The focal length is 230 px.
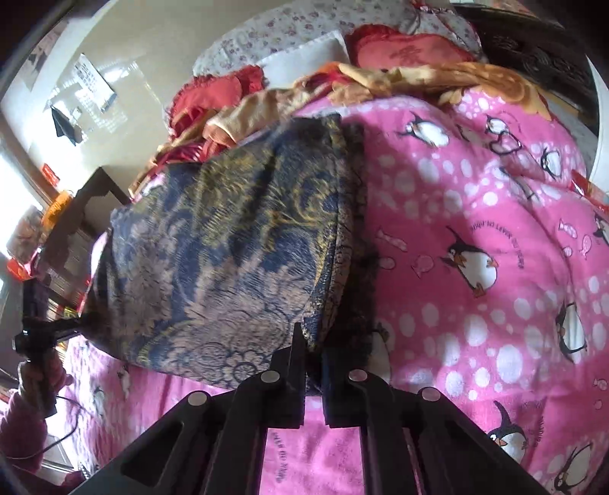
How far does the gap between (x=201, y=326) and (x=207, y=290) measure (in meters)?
0.029

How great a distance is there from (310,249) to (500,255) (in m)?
0.135

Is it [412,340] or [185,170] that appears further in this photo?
[185,170]

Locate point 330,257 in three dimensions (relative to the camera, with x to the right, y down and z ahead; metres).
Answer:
(0.013, -0.005, 0.119)

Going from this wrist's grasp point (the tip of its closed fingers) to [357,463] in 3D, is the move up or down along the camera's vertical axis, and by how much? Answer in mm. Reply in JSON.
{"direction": "down", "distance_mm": 78}

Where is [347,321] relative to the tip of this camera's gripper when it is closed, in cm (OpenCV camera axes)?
(2.3, -0.6, 0.4)

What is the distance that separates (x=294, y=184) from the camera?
160 mm

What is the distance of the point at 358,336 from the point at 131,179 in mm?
1831

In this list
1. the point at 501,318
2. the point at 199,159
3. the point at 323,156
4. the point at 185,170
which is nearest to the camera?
the point at 501,318

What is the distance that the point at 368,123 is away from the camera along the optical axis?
20.3 centimetres

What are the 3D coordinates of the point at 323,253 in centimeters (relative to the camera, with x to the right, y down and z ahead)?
(1.0, -0.8, 13.0)

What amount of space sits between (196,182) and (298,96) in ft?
0.754

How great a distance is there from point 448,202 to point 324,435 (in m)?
0.195

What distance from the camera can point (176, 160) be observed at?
13.78 inches

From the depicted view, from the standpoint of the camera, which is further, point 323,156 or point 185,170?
point 185,170

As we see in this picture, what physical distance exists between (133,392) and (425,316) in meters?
0.287

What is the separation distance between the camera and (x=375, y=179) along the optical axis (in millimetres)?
180

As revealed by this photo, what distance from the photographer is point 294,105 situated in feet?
0.982

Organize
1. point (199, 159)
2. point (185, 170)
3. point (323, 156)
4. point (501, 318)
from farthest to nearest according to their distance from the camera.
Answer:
1. point (199, 159)
2. point (185, 170)
3. point (323, 156)
4. point (501, 318)

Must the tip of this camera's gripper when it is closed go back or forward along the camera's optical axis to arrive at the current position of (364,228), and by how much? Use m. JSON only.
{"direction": "forward", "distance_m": 0.028}

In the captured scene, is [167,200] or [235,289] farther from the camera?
[167,200]

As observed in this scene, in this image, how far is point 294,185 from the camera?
0.160 m

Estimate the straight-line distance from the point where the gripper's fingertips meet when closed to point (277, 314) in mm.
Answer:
28

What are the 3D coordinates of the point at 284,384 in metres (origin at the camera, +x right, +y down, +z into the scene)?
(-0.007, 0.040, 0.075)

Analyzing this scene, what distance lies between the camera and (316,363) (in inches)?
4.02

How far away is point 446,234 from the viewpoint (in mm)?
158

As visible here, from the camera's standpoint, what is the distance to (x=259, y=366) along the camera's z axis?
0.437 feet
